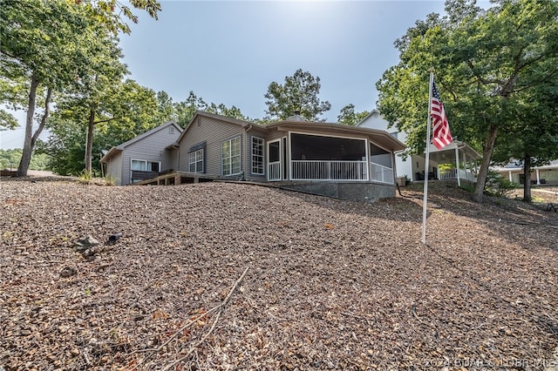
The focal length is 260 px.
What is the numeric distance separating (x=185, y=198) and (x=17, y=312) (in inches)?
146

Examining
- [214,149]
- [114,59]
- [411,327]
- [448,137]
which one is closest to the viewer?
[411,327]

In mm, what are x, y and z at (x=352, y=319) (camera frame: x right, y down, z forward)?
(757, 1376, 2703)

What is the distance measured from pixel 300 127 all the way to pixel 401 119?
7299mm

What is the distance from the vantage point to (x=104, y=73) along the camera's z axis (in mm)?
13156

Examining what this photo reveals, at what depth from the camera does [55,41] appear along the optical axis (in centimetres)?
974

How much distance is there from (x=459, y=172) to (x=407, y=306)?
17.1 meters

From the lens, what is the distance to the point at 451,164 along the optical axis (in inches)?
924

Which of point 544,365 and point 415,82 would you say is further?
point 415,82

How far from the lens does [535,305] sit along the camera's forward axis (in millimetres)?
3221

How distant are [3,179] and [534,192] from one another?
119 feet

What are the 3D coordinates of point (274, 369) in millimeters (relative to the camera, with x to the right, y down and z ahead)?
(-38, 1451, 2068)

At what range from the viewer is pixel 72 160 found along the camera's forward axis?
80.8 feet

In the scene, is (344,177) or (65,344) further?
(344,177)

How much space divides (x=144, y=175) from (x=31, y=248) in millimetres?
13302

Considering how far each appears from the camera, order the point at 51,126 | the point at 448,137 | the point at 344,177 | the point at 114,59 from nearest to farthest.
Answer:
1. the point at 448,137
2. the point at 344,177
3. the point at 114,59
4. the point at 51,126

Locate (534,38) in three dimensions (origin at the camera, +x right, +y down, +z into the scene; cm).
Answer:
(989, -568, 1016)

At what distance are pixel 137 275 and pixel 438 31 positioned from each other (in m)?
14.5

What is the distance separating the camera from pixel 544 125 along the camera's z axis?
37.6 ft

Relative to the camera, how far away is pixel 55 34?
948 centimetres

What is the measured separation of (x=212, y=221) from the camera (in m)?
4.78

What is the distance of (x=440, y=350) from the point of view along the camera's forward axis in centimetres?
237

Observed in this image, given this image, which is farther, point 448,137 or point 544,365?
point 448,137
